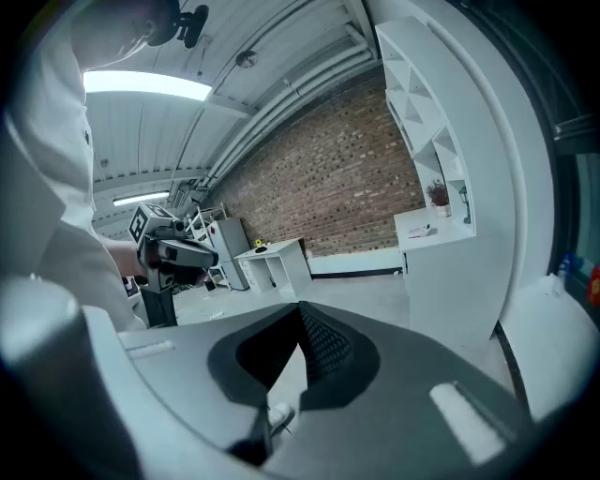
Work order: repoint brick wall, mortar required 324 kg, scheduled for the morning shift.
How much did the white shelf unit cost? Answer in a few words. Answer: Can't tell from the photo.
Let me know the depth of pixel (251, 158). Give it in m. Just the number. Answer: 2.40
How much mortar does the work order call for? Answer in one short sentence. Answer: The work order calls for 324 kg of mortar.
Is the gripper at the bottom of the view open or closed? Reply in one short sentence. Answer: The gripper's tips look closed, or very nearly so.
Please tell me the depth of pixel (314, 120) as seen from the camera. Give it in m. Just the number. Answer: 1.64
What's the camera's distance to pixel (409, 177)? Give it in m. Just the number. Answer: 1.30
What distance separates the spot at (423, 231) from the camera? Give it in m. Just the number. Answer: 0.63
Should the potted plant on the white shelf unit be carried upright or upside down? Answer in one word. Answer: Upright
